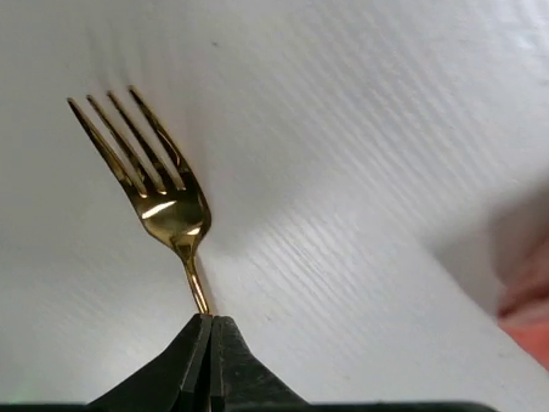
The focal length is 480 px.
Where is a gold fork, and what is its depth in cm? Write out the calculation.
Pixel: (173, 210)
Endpoints: (134, 208), (192, 172)
Size in pixels = √((192 − 134)² + (208 − 172)²) = 68 px
Actual size ≈ 2.2 cm
Depth = focal length × actual size ÷ size in pixels = 480 × 2.2 ÷ 68 = 15.5 cm
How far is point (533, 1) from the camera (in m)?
0.107
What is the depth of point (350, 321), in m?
0.174
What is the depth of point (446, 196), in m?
0.139
